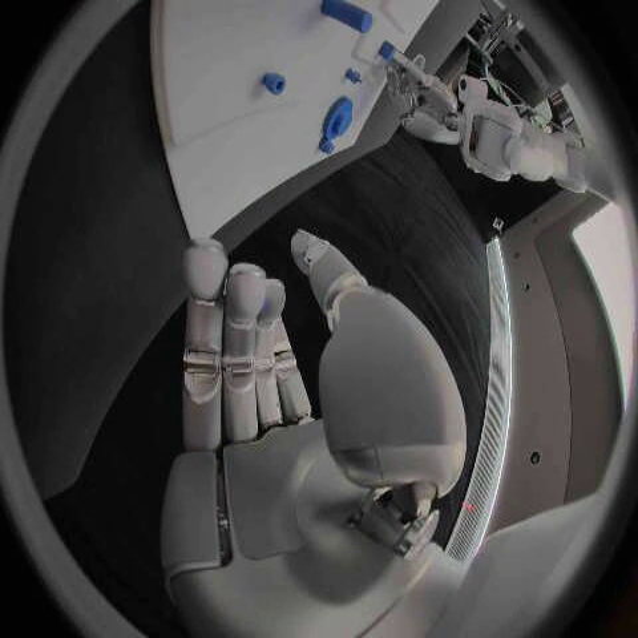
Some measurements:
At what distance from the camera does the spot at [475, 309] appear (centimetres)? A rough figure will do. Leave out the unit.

132

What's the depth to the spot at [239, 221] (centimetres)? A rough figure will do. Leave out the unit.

23

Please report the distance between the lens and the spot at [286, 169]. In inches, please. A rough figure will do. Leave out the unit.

9

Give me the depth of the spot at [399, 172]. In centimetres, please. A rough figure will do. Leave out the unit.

132

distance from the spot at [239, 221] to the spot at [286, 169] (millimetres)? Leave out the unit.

90

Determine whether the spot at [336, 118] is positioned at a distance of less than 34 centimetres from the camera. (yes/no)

yes

